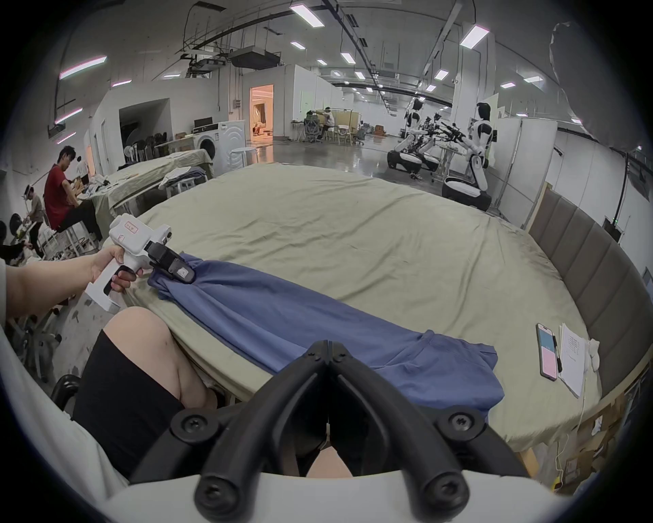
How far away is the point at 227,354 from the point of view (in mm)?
249

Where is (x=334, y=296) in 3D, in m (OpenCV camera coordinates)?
(0.016, 0.065, 0.359)

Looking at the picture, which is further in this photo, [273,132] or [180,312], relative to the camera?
[273,132]

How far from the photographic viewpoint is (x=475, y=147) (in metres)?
1.64

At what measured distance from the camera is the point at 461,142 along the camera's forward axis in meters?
1.74

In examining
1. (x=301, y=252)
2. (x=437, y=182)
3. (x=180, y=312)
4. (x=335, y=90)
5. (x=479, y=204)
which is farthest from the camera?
(x=335, y=90)

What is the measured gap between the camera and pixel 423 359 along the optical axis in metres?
0.25

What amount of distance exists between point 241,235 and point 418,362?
0.49 m

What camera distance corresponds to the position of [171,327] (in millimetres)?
263

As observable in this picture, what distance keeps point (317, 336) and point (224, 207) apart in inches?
23.18

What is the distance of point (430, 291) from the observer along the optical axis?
1.263ft

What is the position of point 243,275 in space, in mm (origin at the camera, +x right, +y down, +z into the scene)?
(-160, 26, 353)

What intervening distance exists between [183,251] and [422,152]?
17.866 feet

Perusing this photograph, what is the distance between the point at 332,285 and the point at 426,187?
3.24 metres

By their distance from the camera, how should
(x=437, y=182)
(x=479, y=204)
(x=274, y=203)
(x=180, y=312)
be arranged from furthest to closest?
(x=437, y=182) > (x=479, y=204) > (x=274, y=203) > (x=180, y=312)

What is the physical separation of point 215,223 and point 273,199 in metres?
0.24

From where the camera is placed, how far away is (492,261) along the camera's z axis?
0.50 metres

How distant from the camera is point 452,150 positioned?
276.0cm

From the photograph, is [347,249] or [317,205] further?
[317,205]

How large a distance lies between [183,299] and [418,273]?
50.6 centimetres

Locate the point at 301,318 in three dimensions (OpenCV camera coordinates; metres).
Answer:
(-0.040, 0.093, 0.304)

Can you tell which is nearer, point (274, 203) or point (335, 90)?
point (274, 203)

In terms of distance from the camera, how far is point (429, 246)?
526 mm
